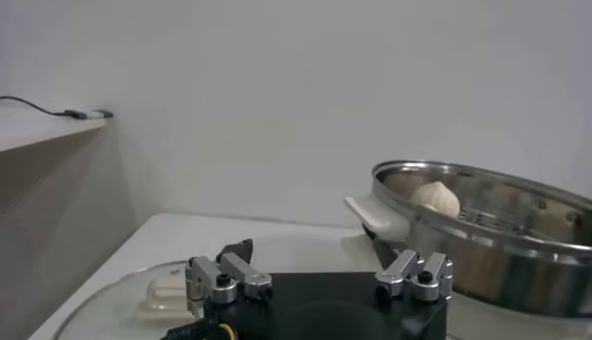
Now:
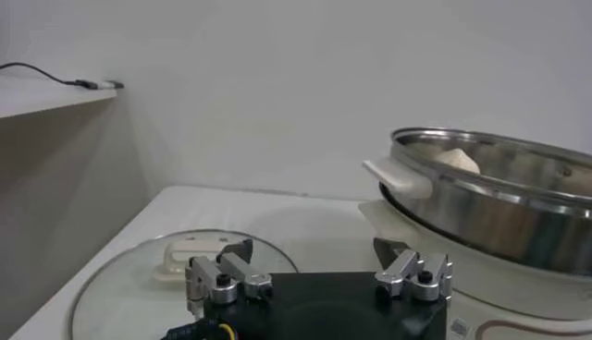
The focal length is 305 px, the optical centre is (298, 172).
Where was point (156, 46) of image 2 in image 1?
[146, 77]
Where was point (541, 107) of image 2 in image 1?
[519, 137]
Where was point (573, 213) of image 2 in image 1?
[542, 257]
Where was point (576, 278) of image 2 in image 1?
[548, 319]
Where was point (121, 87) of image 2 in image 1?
[110, 116]
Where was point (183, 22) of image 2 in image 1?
[173, 55]
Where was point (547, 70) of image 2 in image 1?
[523, 103]
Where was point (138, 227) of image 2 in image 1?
[122, 259]
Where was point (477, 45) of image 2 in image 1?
[457, 79]
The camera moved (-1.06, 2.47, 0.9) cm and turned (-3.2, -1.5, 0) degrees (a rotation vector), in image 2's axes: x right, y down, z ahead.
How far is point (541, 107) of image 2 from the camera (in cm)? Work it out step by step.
Match in image 1: (519, 137)
Lens distortion: small
With the camera's turn undone = (519, 137) rotated by (3.2, 1.5, 0) degrees = (533, 119)
Shift in y = 119 - 107 = 12 px
Pixels from centre = 119 - 172 = -53 px
Depth = (focal length * move down - pixels from centre * move ahead) / shift = (305 * 2.47 - (-53) * 0.9) / 12 = (753.35 - (-47.7)) / 12 = 801.05 / 12 = 66.8 cm
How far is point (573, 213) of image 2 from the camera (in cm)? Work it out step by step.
Match in image 1: (542, 257)
Lens distortion: small
With the camera's turn undone = (542, 257) rotated by (3.2, 1.5, 0) degrees = (552, 241)
Shift in y = 241 - 213 = 28 px
Pixels from centre = 241 - 172 = 69 px
Depth = (focal length * move down - pixels from centre * move ahead) / shift = (305 * 2.47 - 69 * 0.9) / 28 = (753.35 - 62.1) / 28 = 691.25 / 28 = 24.7 cm
